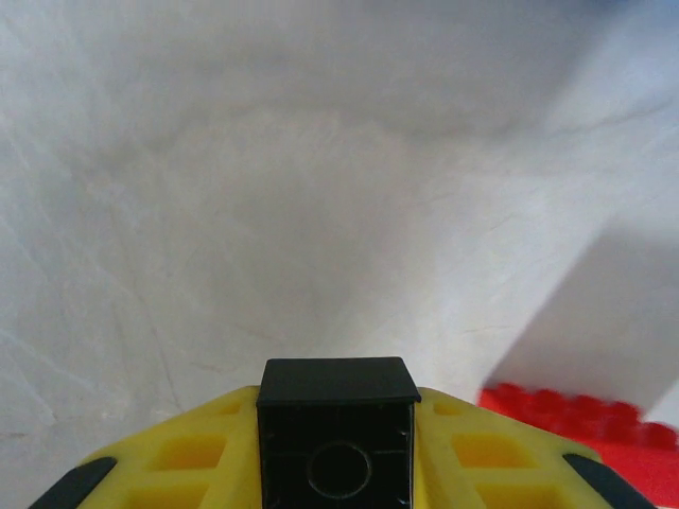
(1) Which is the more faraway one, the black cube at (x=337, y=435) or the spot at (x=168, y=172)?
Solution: The spot at (x=168, y=172)
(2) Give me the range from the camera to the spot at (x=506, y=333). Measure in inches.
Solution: 6.1 in
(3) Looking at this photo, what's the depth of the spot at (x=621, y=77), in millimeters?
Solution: 148 mm
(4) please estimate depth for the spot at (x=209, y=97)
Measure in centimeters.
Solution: 13.3 cm
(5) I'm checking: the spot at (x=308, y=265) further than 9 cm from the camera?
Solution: Yes
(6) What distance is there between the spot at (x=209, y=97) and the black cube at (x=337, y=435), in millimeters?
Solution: 109 mm
